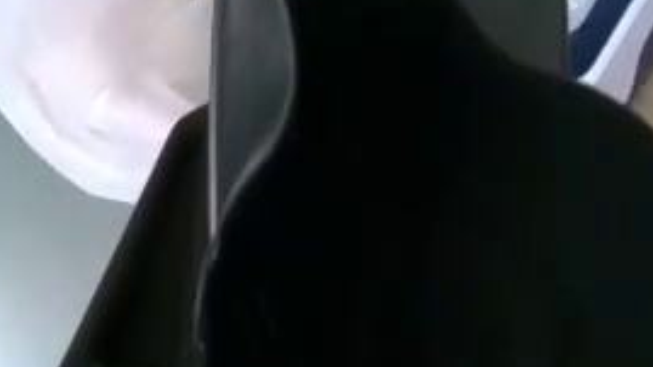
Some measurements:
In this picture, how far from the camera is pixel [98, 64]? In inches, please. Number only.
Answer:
15.2
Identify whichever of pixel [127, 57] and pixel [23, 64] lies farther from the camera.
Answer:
pixel [127, 57]
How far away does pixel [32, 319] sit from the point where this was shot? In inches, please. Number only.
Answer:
62.6
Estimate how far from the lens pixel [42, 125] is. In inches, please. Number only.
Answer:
13.3
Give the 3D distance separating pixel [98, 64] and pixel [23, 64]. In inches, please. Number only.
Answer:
2.0
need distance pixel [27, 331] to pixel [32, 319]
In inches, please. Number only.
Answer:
1.1
